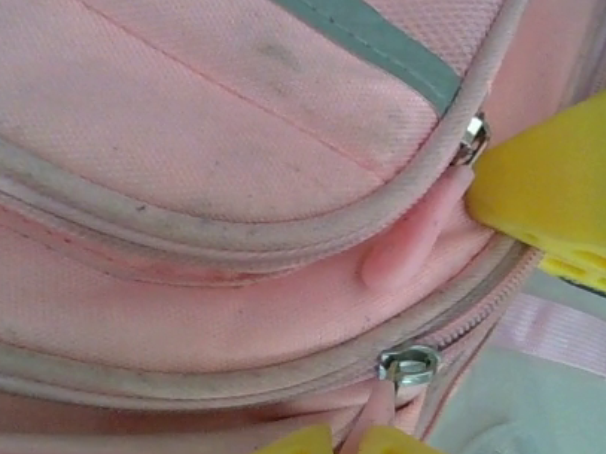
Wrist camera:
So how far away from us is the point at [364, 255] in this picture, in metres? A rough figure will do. I'd estimate 0.13 metres.
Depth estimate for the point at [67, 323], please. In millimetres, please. The point at [67, 323] sits about 112 millimetres away.
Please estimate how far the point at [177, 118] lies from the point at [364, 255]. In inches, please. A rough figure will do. They're about 2 inches apart.
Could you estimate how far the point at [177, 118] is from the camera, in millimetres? 102 millimetres, roughly.
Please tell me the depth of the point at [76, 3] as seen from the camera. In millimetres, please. Somewhere near 100 millimetres.
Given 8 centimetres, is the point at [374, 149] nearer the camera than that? no
